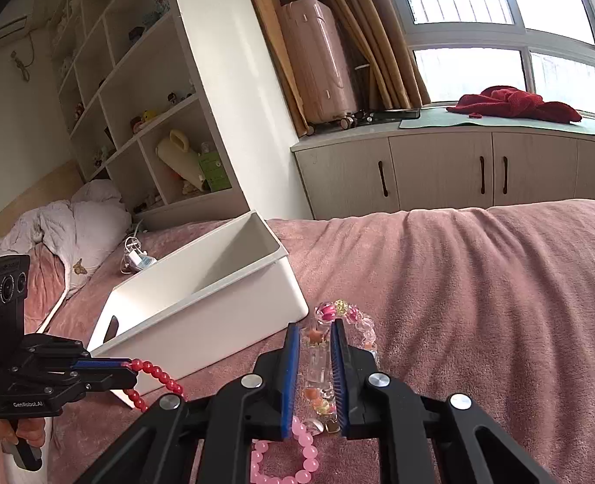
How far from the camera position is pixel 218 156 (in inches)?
27.39

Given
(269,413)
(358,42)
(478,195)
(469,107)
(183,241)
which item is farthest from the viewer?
(358,42)

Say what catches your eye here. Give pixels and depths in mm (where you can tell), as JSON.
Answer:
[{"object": "crumpled white quilt", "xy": [86, 224]}, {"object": "bin", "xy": [282, 250], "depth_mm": 271}, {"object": "pink blanket", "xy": [512, 320], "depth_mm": 182}, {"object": "multicoloured clear bead bracelet", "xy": [318, 363]}, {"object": "pink bead bracelet", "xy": [286, 463]}]

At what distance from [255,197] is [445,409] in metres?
0.767

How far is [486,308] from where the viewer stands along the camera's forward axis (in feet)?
0.687

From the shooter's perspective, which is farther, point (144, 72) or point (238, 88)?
point (144, 72)

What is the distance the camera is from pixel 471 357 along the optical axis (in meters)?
0.177

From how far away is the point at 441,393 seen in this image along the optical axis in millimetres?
164

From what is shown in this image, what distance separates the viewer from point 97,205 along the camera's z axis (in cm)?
89.6

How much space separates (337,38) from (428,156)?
68.2cm

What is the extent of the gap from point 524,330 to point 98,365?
1.184 ft

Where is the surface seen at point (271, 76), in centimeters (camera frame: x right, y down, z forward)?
(-10.5, -61.5, 85.7)

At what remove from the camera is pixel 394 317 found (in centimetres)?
26.2

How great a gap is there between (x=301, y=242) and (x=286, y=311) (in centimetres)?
19.4

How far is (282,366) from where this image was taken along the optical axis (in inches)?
3.40

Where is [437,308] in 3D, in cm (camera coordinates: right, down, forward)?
(14.4, 6.7, 24.3)

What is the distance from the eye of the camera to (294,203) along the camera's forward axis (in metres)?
0.983

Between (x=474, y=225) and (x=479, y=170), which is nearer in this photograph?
(x=474, y=225)
